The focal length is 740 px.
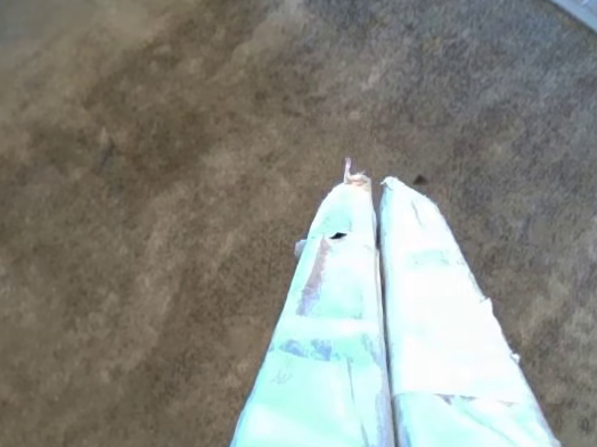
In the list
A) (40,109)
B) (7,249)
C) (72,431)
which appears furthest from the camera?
(40,109)

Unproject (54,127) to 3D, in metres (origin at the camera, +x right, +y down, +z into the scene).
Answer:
(-0.246, -0.096, 0.743)

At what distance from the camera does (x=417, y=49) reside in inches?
31.49

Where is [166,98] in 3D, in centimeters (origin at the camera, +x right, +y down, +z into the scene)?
(-13.6, -12.9, 76.3)

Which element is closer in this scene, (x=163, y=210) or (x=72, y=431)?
(x=72, y=431)

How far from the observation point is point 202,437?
642mm

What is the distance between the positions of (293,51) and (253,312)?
0.289 metres

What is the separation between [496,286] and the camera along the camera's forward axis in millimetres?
708

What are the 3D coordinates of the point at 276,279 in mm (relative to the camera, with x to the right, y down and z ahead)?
(-21, 53, 697)

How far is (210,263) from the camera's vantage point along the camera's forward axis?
0.701 metres

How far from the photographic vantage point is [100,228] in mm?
708

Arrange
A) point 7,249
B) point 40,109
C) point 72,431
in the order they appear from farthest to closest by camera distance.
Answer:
1. point 40,109
2. point 7,249
3. point 72,431

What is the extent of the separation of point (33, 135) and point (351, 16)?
359 millimetres

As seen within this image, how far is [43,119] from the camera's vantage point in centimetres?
74.6

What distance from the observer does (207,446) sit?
0.640 metres

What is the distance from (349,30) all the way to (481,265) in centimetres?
29.5

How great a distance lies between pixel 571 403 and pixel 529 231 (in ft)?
0.559

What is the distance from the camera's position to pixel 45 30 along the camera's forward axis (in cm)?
78.4

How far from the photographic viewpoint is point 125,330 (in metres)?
0.673

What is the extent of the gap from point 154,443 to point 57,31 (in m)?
0.443

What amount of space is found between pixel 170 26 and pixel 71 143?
0.169 m

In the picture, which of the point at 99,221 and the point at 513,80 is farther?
the point at 513,80

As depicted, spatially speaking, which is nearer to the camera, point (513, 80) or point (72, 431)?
point (72, 431)
